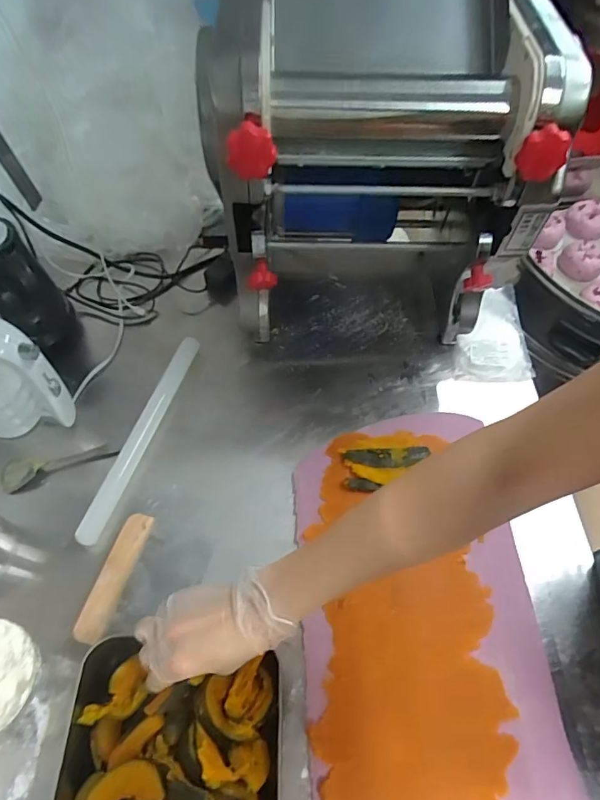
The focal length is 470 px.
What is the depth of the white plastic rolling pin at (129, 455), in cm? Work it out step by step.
Endpoints: (196, 339), (82, 546)
True size ~ 31.0 cm
Size in the image = sqrt((196 - 82)**2 + (546 - 339)**2) = 236 px
Distance from the camera = focal length * true size / size in the image = 470 * 31.0 / 236 = 61.7 cm
